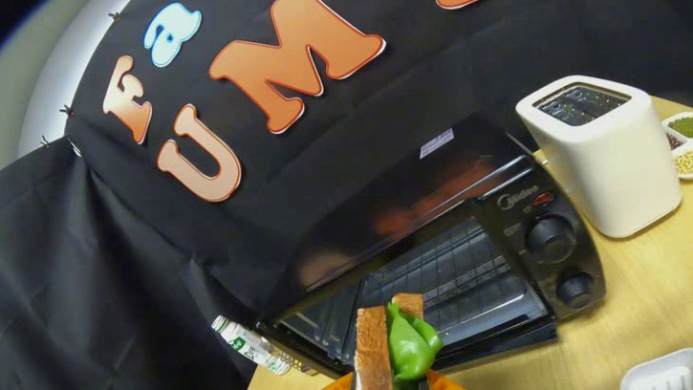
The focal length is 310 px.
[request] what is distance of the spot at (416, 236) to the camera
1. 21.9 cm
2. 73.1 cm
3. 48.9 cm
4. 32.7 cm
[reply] 1.
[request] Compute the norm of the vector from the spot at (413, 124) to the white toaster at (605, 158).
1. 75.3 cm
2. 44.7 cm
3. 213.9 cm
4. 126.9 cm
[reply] 2.
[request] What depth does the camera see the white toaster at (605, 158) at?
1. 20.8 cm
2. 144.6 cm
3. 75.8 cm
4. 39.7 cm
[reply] 1.
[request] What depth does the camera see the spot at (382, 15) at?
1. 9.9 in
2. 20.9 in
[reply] 2.
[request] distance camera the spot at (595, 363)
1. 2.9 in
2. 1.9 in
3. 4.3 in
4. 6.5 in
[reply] 4.
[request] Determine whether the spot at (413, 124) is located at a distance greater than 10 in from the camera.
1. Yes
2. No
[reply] 1.
